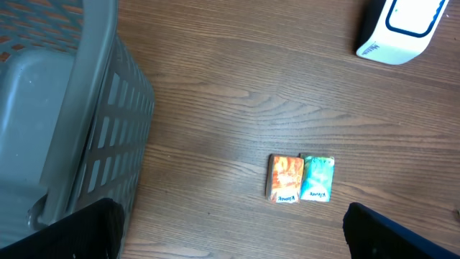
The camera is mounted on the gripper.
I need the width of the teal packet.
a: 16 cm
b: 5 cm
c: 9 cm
b
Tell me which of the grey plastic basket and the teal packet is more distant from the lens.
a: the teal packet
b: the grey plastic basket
a
